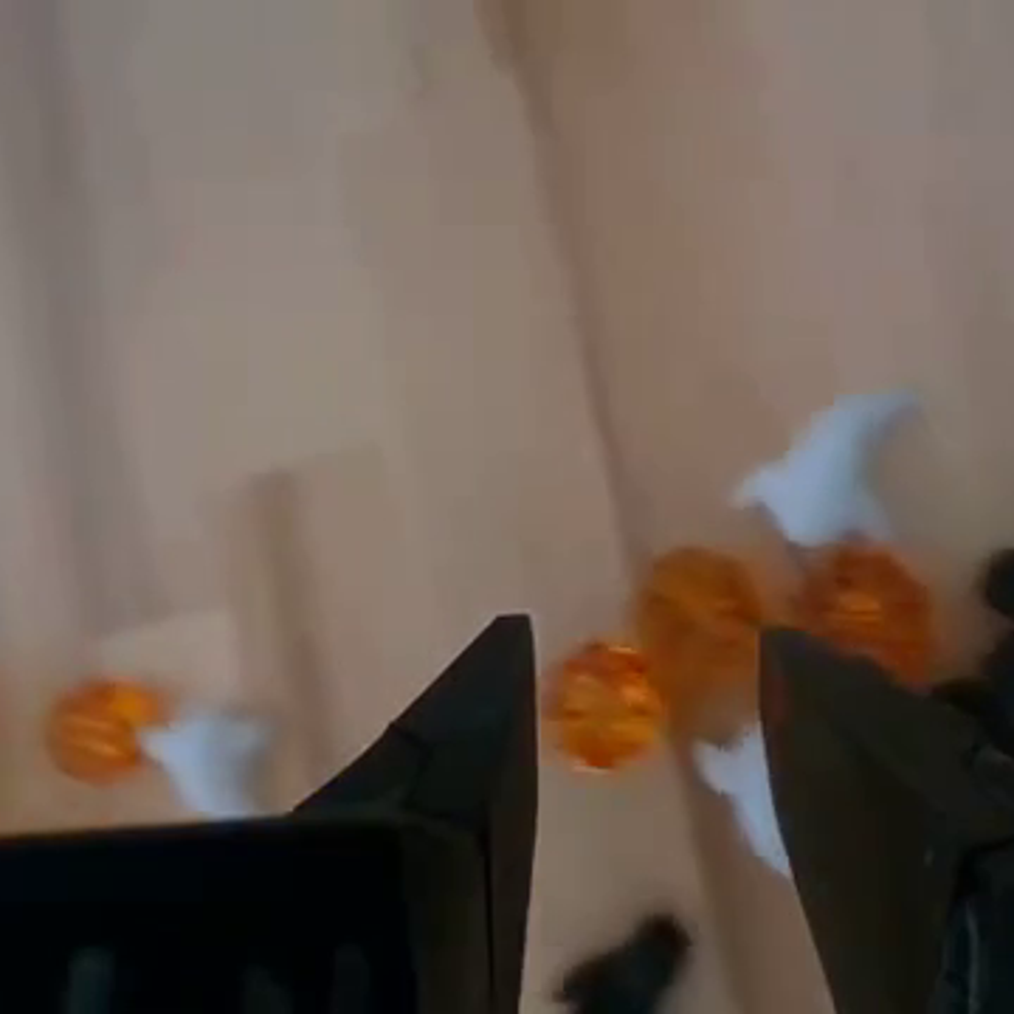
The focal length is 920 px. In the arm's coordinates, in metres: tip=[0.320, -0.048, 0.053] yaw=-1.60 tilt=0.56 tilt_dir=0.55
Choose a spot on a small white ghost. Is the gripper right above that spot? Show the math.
Small white ghost: pixel (812, 491)
Spot straight below the gripper: (776, 654)
Error right in the image ≈ 0.009 m
Error up in the image ≈ 0.027 m
Image right, in the arm's axes = (cos(yaw), sin(yaw)) = (cos(-1.60), sin(-1.60)) = (-0.029, -1.000)
Image up, in the arm's axes = (-sin(yaw), cos(yaw)) = (1.000, -0.029)
Move = error right × image right + error up × image up = 0.009 × (-0.029, -1.000) + 0.027 × (1.000, -0.029) = (0.027, -0.010) m
Goal = tip + move = (0.320, -0.048) + (0.027, -0.010) = (0.347, -0.058) m
Length of the move = √(0.027² + (-0.010)²) = 0.029 m
Lined up (within 0.02 m)? 0.029 ≥ 0.02, so no
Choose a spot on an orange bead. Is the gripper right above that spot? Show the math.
Orange bead: pixel (97, 719)
Spot straight below the gripper: (776, 654)
Error right in the image ≈ -0.147 m
Error up in the image ≈ -0.015 m
Image right, in the arm's axes = (cos(yaw), sin(yaw)) = (cos(-1.60), sin(-1.60)) = (-0.029, -1.000)
Image up, in the arm's axes = (-sin(yaw), cos(yaw)) = (1.000, -0.029)
Move = error right × image right + error up × image up = -0.147 × (-0.029, -1.000) + (-0.015) × (1.000, -0.029) = (-0.011, 0.147) m
Goal = tip + move = (0.320, -0.048) + (-0.011, 0.147) = (0.309, 0.099) m
Length of the move = √((-0.011)² + 0.147²) = 0.147 m
Lined up (within 0.02 m)? 0.147 ≥ 0.02, so no
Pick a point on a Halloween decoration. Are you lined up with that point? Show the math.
Halloween decoration: pixel (643, 967)
Spot straight below the gripper: (776, 654)
Error right in the image ≈ -0.023 m
Error up in the image ≈ -0.055 m
Image right, in the arm's axes = (cos(yaw), sin(yaw)) = (cos(-1.60), sin(-1.60)) = (-0.029, -1.000)
Image up, in the arm's axes = (-sin(yaw), cos(yaw)) = (1.000, -0.029)
Move = error right × image right + error up × image up = -0.023 × (-0.029, -1.000) + (-0.055) × (1.000, -0.029) = (-0.054, 0.025) m
Goal = tip + move = (0.320, -0.048) + (-0.054, 0.025) = (0.266, -0.023) m
Length of the move = √((-0.054)² + 0.025²) = 0.060 m
Lined up (within 0.02 m)? 0.060 ≥ 0.02, so no
